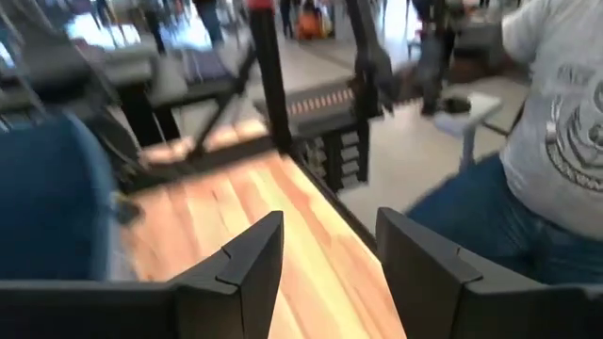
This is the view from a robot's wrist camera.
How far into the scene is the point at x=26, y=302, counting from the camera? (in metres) 0.034 m.
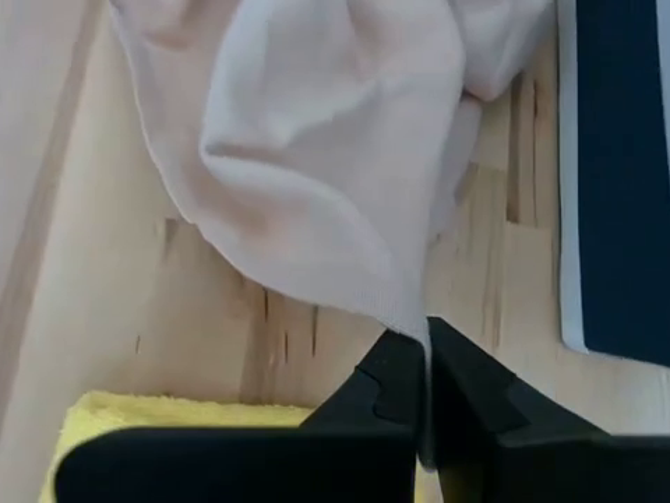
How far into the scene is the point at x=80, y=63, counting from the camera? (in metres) 0.215 m.
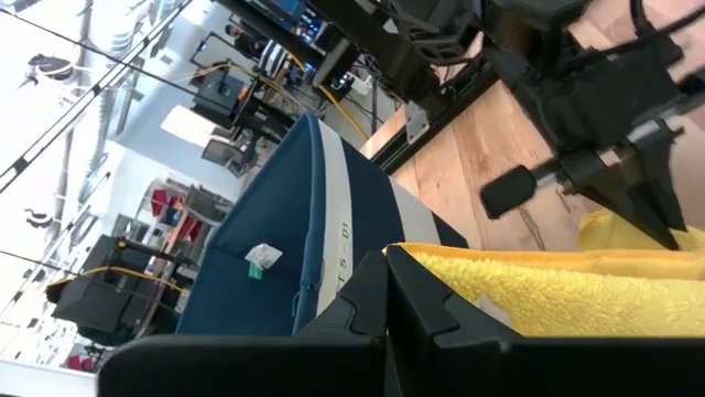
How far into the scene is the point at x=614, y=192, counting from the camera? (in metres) 0.251 m.
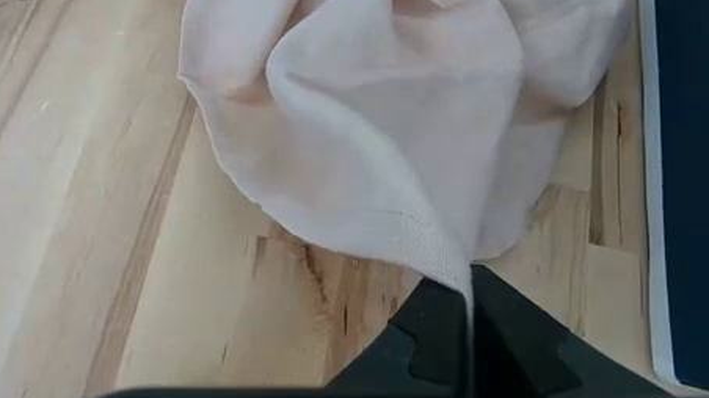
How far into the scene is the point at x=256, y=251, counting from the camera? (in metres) 0.255 m.
